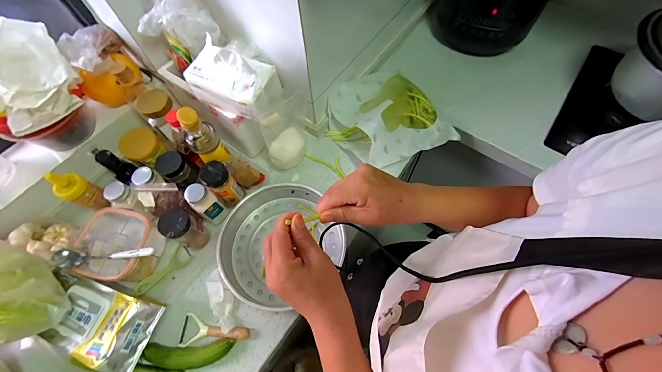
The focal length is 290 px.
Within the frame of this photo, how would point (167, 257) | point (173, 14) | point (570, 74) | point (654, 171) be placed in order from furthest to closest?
1. point (570, 74)
2. point (167, 257)
3. point (173, 14)
4. point (654, 171)

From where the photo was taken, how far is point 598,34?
0.89 metres

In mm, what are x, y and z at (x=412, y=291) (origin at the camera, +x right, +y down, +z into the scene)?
(100, 130, 358)

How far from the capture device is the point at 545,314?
0.20 meters

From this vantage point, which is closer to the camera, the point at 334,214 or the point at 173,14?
the point at 334,214

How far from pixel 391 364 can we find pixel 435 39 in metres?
0.97

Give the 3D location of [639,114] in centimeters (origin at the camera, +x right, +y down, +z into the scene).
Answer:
(71.9, -16.6, 67.5)

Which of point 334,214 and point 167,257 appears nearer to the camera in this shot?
point 334,214

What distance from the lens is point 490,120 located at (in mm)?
783

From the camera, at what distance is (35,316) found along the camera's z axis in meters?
0.46

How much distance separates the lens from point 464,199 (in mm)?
357

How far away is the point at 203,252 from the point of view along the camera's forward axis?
65.0 cm

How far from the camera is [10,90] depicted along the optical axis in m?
0.52

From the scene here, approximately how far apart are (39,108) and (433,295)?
747mm

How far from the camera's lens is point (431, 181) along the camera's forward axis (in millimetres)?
1002

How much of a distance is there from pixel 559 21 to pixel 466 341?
3.627 ft

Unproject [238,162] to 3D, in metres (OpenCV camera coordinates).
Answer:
(-0.208, -0.052, 0.648)

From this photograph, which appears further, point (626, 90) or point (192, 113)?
point (626, 90)

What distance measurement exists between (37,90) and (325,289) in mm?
658

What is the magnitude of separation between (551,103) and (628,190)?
2.477 feet

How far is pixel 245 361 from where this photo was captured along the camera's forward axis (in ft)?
1.81

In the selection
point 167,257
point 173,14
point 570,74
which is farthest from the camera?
point 570,74

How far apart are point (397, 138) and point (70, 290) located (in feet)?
2.41
